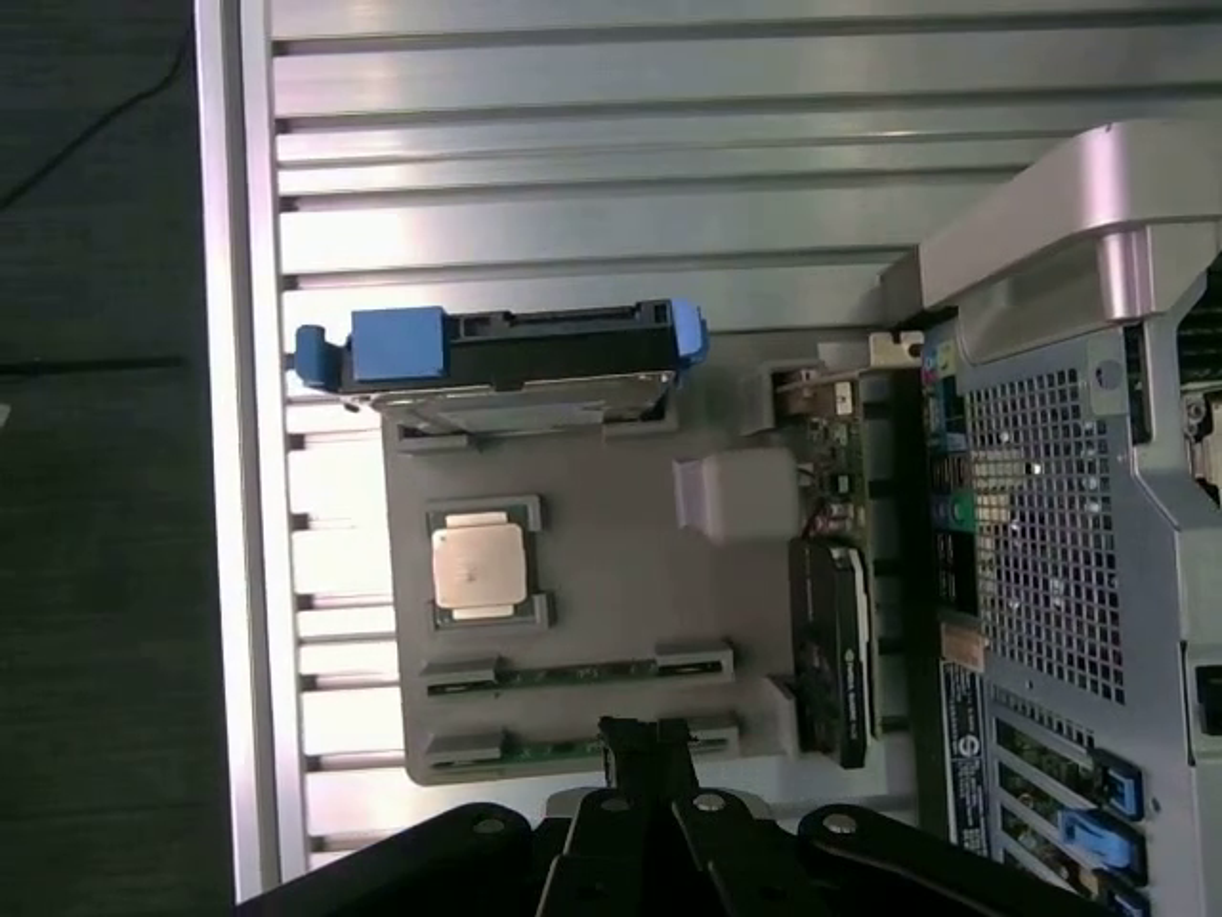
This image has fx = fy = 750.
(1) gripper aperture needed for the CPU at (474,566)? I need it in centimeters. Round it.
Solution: about 4 cm
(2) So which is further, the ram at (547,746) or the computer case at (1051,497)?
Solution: the ram
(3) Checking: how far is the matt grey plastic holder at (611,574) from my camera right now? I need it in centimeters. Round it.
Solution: about 37 cm
